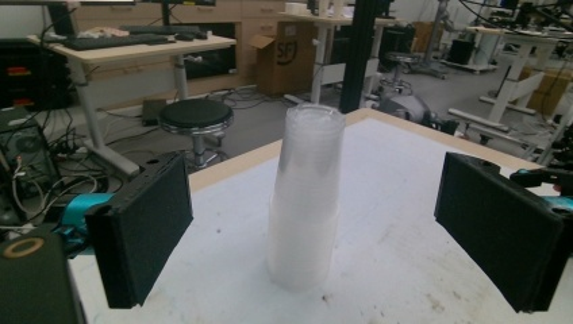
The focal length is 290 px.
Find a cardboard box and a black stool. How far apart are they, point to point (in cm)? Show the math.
Cardboard box: pixel (285, 50), depth ≈ 262.9 cm
Black stool: pixel (193, 118), depth ≈ 120.8 cm
Offset across the image ≈ 90.1 cm
Depth offset = 262.9 − 120.8 = 142.1 cm
Distance = √(offset across the image² + depth offset²) = √(90.1² + 142.1²) = 168.3 cm
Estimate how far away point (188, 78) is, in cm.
266.7
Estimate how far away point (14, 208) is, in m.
1.219
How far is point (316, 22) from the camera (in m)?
2.196
